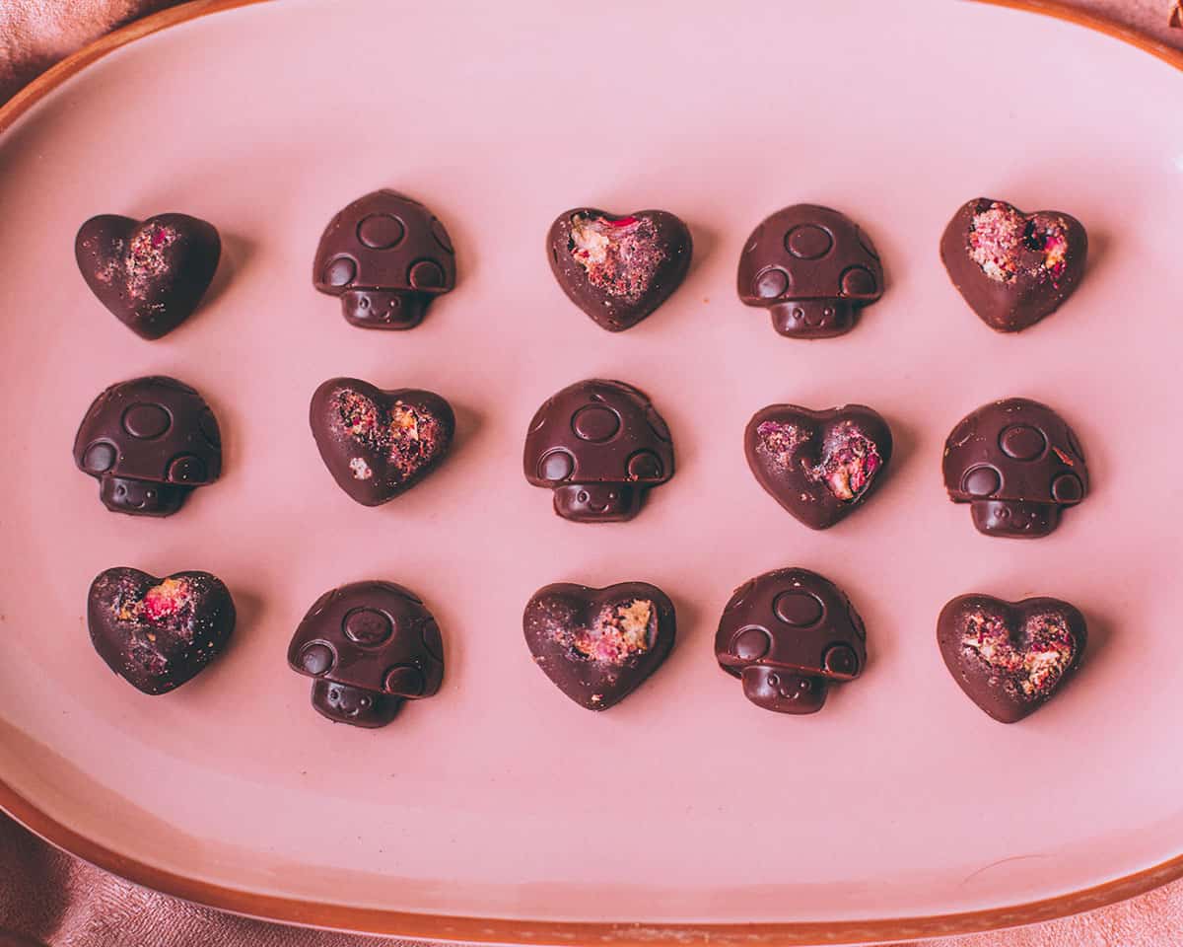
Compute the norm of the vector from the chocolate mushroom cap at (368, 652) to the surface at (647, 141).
123 millimetres
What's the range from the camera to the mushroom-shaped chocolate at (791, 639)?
312 millimetres
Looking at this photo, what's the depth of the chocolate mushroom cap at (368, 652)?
318 millimetres
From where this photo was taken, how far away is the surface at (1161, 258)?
329 millimetres
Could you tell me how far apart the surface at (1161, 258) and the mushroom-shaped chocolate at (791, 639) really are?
114 millimetres
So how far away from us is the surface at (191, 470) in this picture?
323 millimetres
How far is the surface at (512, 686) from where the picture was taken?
327 millimetres
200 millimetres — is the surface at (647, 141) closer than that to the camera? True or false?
False
